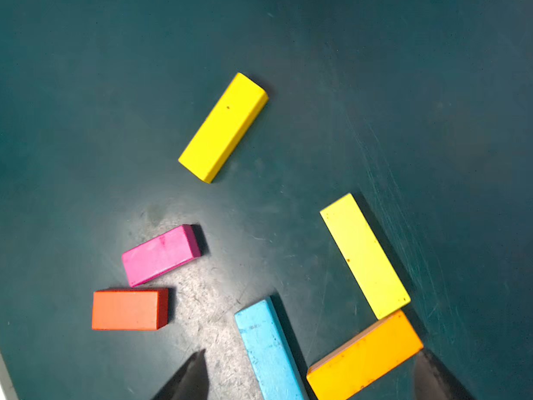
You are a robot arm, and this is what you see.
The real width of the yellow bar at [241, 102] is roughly 3.5 centimetres.
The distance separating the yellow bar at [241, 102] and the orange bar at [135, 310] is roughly 19.0 centimetres.
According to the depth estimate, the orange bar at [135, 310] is 24.8 centimetres from the camera.
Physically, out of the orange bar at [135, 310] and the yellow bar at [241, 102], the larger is the yellow bar.
